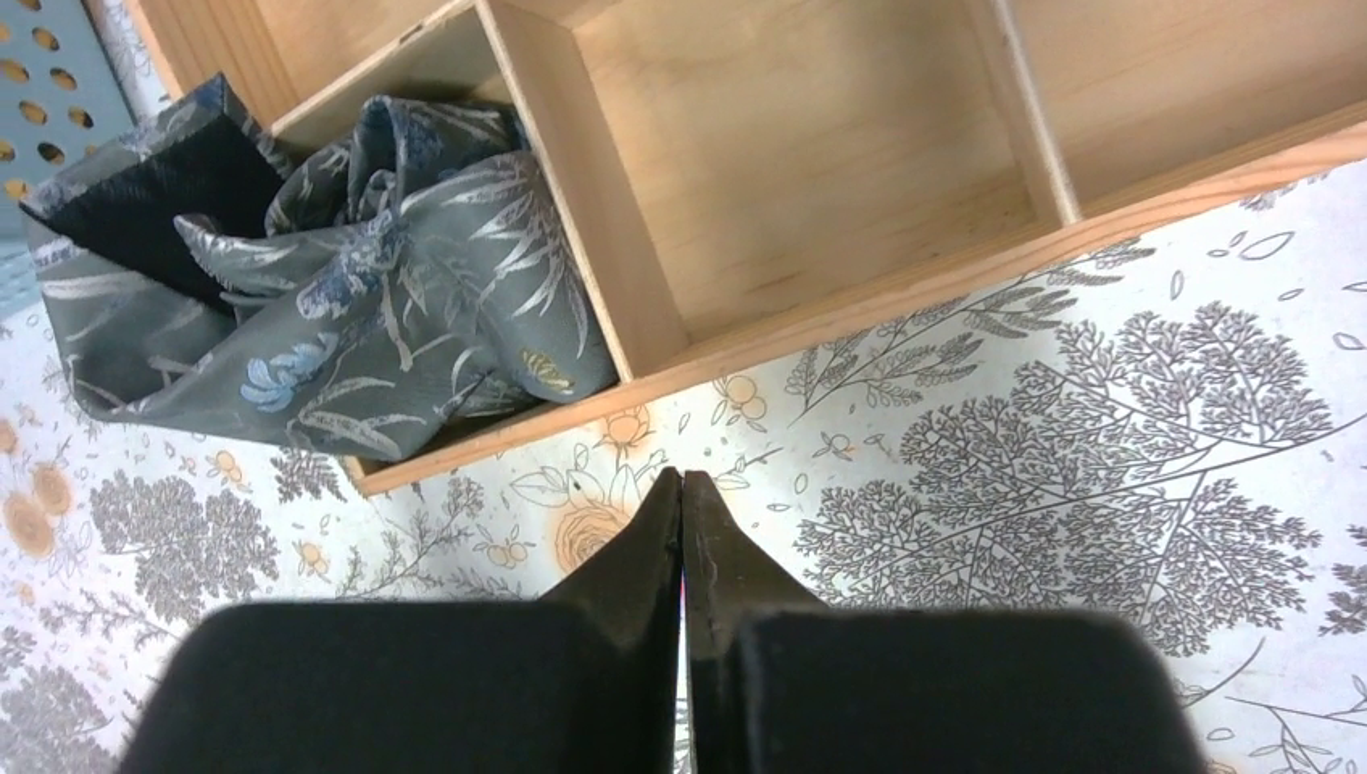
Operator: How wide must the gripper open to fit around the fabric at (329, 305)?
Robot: approx. 13.4 centimetres
